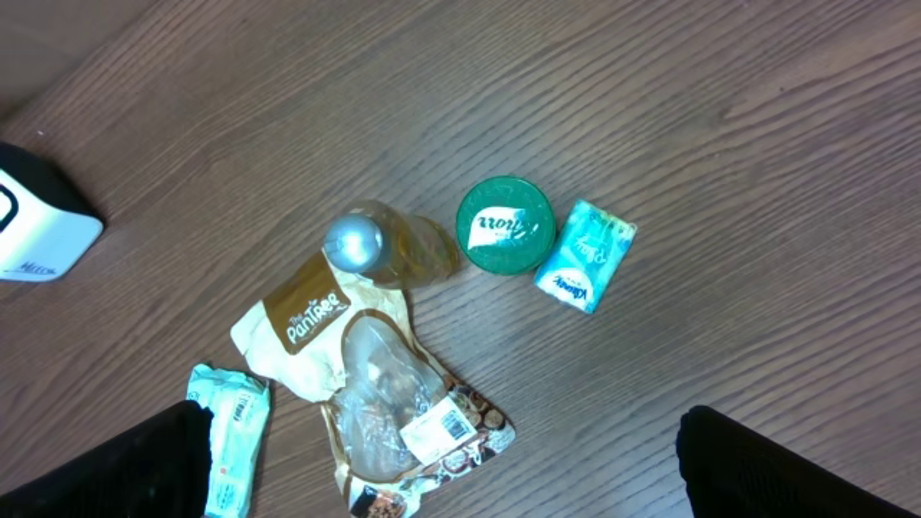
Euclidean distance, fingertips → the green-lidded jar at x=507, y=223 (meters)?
It measures 0.21 meters.
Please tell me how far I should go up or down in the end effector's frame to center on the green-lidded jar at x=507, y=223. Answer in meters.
Shift 0.03 meters down.
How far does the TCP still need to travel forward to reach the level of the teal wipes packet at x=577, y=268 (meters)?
0.25 meters ahead.
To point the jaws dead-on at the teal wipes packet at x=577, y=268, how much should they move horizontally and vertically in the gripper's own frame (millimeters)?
Move 90 millimeters right and 83 millimeters down.
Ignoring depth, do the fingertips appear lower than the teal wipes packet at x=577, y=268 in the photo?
Yes.
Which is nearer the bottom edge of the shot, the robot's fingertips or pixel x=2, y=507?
Pixel x=2, y=507 is closer to the bottom edge than the robot's fingertips.
